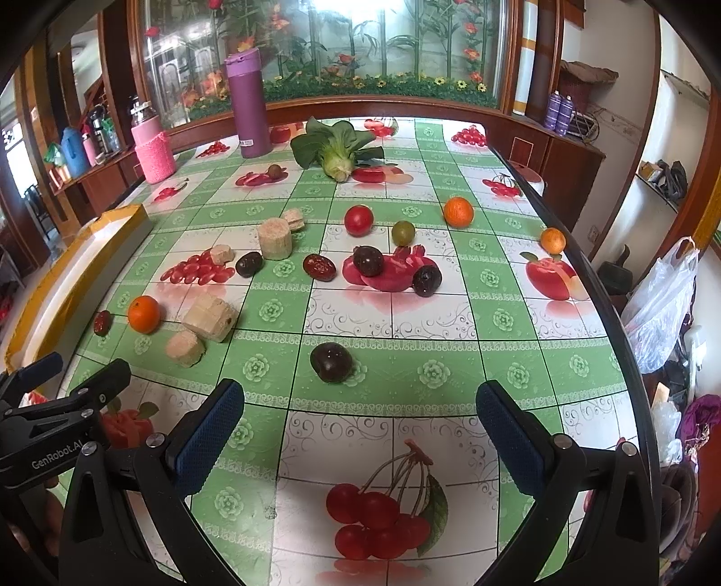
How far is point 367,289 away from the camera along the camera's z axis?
0.23 meters

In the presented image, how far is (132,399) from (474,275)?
0.32 m

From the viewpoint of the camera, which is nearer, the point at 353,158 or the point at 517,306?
the point at 517,306

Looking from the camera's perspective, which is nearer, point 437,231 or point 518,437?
point 518,437

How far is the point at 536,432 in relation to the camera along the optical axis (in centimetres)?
6.5

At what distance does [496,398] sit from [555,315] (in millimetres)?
180

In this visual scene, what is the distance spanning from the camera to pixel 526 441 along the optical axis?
2.53 inches

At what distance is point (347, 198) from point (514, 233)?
21.2cm

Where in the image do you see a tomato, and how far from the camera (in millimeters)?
(358, 220), 265 millimeters

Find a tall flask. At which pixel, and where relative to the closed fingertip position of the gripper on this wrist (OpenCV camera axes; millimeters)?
[249,104], offset (-196, -388, 247)

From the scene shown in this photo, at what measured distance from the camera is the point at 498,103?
0.95 metres

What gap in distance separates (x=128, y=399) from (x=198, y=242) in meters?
0.19

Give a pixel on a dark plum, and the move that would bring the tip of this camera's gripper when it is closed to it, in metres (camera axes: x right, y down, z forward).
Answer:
[331,362], offset (-0.017, 0.001, 0.040)

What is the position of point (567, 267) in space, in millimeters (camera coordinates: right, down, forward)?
(242, -39, 252)

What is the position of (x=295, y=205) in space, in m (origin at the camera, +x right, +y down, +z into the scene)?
(-0.078, -0.119, 0.323)

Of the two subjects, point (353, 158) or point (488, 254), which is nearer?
point (488, 254)

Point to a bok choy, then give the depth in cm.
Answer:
(336, 149), 35.0 cm

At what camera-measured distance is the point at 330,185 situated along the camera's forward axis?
1.172ft

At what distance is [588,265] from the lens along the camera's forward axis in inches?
9.63

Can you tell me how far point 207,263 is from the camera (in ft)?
0.85

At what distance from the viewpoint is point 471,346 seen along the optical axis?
195 millimetres
